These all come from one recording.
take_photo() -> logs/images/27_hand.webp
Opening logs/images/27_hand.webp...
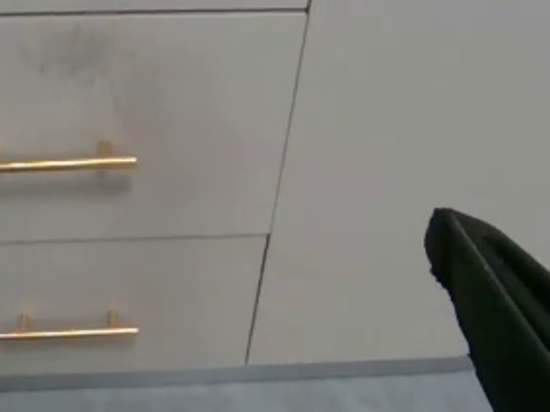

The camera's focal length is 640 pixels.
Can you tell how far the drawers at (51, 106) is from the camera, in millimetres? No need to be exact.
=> Looks like 492 mm.
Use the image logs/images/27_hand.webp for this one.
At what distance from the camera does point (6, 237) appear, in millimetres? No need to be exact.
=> Depth: 577 mm.
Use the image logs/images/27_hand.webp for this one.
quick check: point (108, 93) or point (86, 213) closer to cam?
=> Should be point (108, 93).
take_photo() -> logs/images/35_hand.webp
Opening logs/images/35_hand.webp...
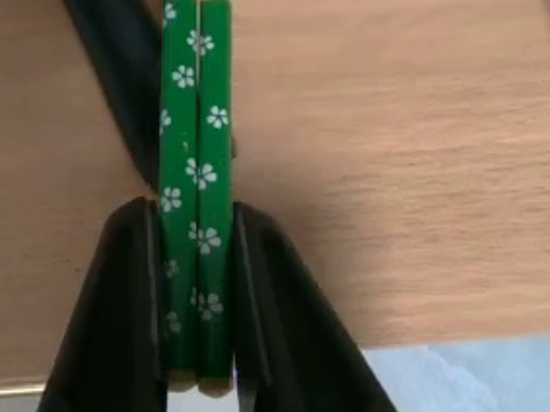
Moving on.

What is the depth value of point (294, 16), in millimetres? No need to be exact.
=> Roughly 177 mm.
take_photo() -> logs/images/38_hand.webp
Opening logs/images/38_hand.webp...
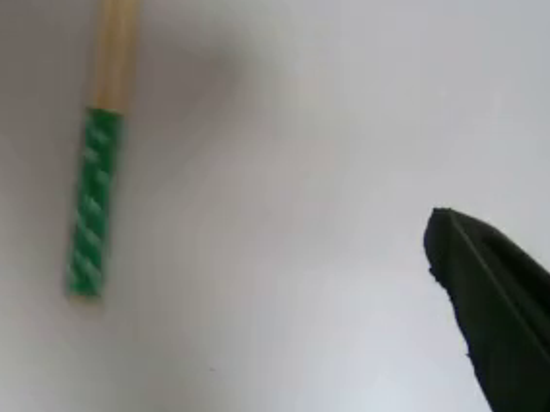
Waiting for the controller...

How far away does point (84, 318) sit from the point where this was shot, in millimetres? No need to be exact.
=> Maybe 255 mm.
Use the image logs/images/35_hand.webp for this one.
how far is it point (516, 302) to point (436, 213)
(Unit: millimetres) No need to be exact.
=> I'd say 29 mm.
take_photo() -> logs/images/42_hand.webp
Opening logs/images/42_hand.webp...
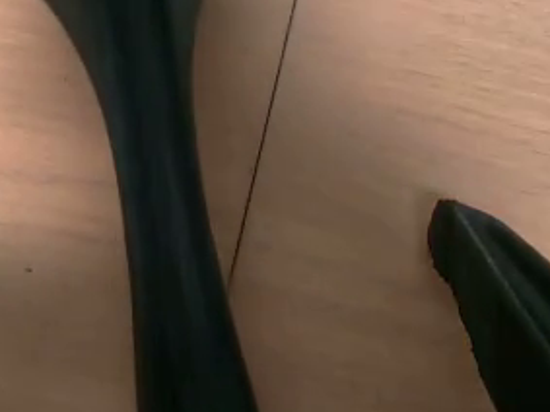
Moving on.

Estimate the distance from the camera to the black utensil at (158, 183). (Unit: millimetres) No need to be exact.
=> 133 mm or so.
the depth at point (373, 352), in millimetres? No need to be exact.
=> Looks like 144 mm.
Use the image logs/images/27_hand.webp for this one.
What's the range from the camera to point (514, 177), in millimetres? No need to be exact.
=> Its depth is about 640 mm.
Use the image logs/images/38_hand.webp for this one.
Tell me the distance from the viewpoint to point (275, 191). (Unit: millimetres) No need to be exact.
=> Estimated at 268 mm.
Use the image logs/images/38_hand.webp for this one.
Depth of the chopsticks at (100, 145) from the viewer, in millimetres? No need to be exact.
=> Somewhere near 248 mm.
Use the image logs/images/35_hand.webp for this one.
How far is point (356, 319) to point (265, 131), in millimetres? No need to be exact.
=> ~52 mm
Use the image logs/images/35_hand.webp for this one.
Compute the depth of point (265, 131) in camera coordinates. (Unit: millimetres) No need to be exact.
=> It's about 168 mm away.
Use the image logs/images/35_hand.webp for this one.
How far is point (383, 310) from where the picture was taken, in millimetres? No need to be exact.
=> Somewhere near 165 mm.
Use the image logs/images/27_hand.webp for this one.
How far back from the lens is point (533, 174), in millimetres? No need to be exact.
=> I'd say 640 mm.
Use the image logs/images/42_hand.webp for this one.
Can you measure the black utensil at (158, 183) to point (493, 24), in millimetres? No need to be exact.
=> Around 93 mm.
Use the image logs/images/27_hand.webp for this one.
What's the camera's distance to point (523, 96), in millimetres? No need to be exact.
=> About 574 mm.
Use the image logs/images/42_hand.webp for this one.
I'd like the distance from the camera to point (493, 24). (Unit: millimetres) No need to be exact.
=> It's about 170 mm away.
